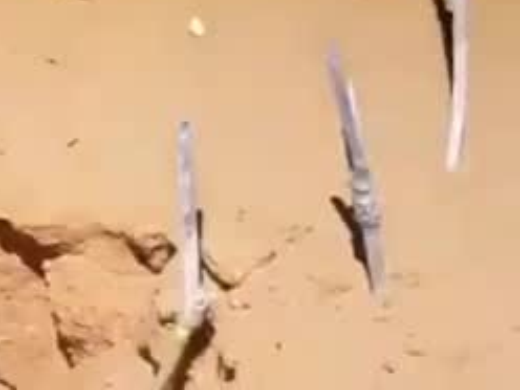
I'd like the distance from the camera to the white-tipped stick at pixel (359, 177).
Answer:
1.26 m
